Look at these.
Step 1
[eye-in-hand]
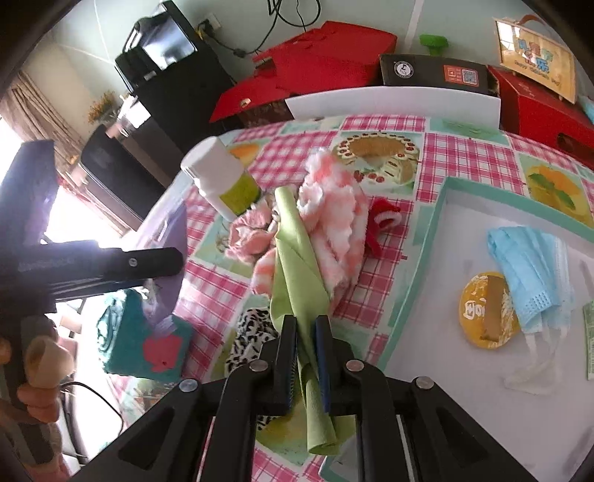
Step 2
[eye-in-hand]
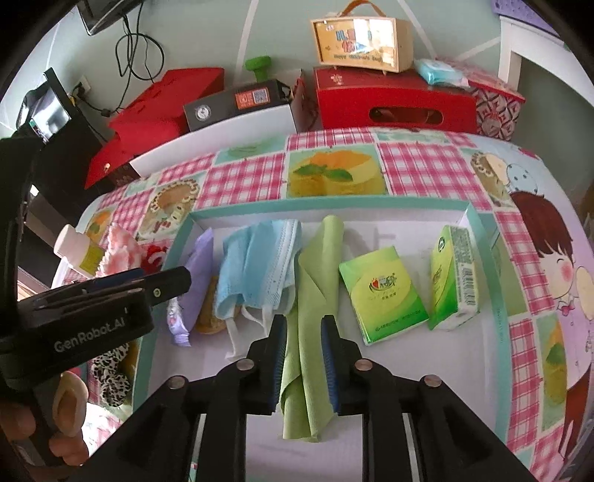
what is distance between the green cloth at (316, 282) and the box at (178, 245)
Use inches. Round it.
6 inches
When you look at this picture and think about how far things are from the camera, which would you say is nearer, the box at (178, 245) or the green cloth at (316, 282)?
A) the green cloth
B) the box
A
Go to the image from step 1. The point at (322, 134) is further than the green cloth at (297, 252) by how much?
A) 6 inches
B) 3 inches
A
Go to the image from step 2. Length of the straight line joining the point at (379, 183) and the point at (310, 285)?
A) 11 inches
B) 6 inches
B
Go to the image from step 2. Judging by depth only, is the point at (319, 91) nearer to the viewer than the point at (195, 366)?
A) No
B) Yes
A
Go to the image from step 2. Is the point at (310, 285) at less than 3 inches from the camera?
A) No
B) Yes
A
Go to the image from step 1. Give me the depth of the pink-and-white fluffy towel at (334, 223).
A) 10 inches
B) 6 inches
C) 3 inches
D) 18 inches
B
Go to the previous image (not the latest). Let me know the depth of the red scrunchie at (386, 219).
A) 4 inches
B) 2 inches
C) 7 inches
C
